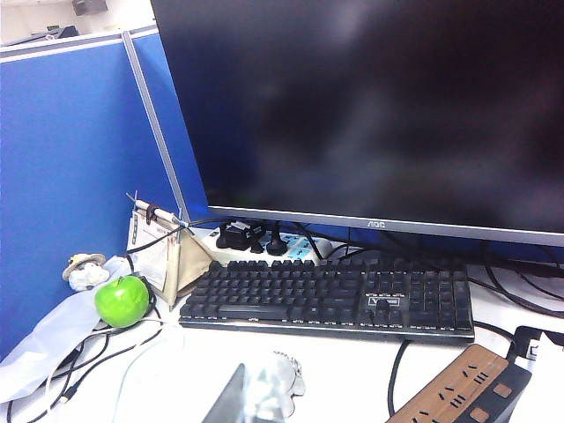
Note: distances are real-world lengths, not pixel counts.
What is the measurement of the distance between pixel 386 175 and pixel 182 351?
390 mm

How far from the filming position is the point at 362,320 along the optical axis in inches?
21.16

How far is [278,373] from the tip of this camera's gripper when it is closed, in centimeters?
44.0

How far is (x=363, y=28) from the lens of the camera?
0.435 meters

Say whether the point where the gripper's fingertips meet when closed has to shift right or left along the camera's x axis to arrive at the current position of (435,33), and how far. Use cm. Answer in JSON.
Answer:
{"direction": "right", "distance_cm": 15.8}

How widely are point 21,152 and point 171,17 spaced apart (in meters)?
0.343

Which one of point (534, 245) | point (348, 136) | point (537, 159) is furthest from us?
point (534, 245)

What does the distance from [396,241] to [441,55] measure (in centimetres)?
32.6

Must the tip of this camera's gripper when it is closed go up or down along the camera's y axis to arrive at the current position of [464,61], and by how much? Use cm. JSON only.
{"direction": "up", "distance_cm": 18.7}

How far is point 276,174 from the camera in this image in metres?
0.597

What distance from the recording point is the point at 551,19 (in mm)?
356

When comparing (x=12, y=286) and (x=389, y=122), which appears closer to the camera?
(x=389, y=122)

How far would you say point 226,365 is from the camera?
1.831ft

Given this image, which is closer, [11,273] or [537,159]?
[537,159]

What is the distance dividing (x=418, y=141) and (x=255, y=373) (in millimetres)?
350

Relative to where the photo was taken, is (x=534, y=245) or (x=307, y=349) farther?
(x=534, y=245)

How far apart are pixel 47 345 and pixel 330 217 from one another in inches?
18.81

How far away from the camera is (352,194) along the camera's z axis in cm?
54.9

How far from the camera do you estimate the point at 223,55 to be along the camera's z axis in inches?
21.23

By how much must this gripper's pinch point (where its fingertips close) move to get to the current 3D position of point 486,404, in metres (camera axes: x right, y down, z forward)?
(0.206, 0.156, 0.302)

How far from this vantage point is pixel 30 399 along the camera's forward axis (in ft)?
1.849

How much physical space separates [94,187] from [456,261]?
658 millimetres

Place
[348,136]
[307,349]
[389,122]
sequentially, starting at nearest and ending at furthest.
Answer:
[389,122]
[348,136]
[307,349]

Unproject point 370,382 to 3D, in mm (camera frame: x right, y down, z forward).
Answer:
(101, 209, 489)

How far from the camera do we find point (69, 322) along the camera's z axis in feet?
2.138

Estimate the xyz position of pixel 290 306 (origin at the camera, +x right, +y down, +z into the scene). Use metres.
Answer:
(0.005, 0.141, 0.587)

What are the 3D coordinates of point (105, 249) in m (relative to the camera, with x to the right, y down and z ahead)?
(-0.362, 0.079, 0.802)
